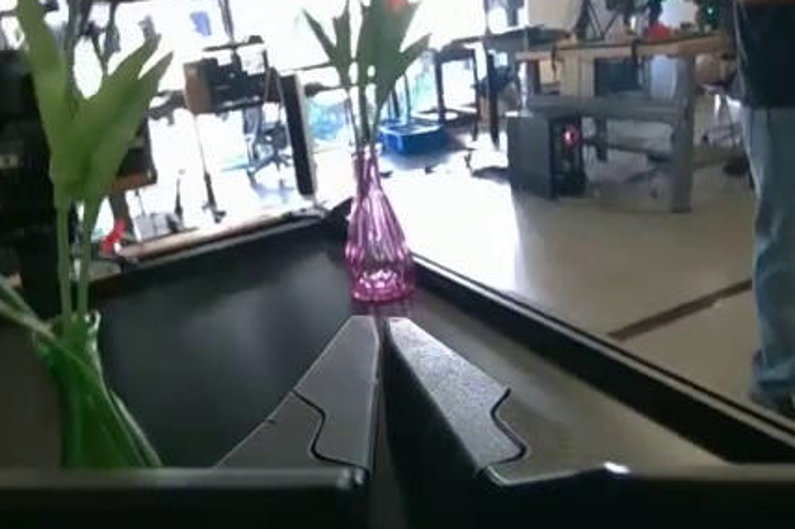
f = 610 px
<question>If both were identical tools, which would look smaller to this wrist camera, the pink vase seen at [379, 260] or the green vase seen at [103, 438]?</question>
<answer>the pink vase</answer>
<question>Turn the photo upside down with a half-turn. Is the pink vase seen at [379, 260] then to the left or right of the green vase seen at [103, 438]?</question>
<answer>left</answer>
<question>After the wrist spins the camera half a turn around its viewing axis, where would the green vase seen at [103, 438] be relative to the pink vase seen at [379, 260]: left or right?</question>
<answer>right</answer>
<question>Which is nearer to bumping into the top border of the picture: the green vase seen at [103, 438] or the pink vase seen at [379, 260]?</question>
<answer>the pink vase</answer>
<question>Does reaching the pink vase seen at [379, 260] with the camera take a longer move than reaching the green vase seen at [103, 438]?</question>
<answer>yes</answer>
